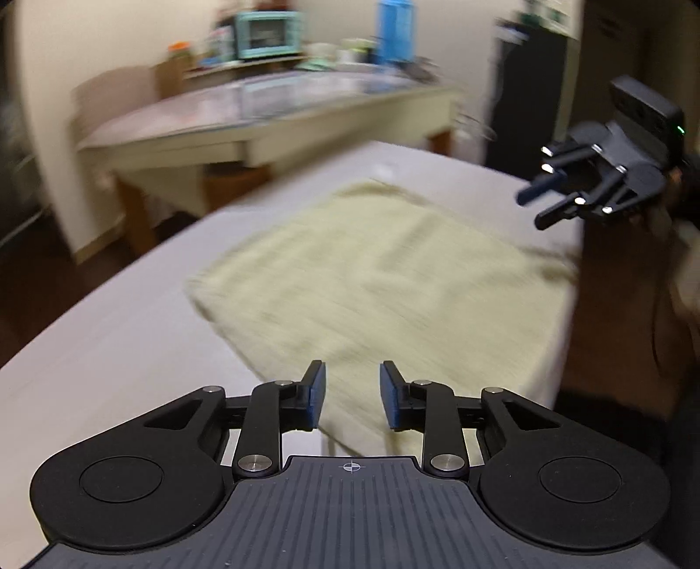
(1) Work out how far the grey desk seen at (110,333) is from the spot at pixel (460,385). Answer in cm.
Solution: 28.6
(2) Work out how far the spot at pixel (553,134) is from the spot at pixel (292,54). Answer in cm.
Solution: 151.4
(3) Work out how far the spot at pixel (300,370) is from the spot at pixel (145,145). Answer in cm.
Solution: 41.9
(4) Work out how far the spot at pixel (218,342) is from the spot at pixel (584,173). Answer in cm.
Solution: 37.3
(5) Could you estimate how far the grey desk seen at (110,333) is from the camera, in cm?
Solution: 22.9
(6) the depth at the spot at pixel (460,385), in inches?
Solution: 7.9
